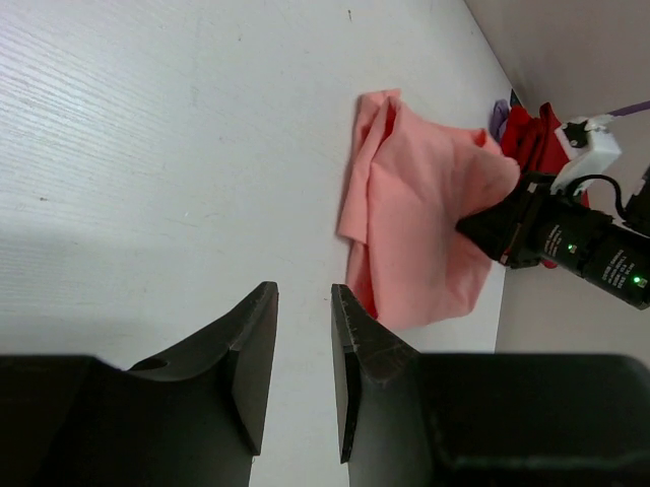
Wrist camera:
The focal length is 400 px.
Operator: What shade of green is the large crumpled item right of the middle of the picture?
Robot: It's pink, not green.
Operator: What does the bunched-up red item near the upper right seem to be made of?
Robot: Fabric
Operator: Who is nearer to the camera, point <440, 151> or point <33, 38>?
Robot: It looks like point <33, 38> is nearer.
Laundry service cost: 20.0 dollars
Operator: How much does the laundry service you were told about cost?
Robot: The laundry service costs 20.0 dollars.
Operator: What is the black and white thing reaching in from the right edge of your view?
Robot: It is another robot arm.
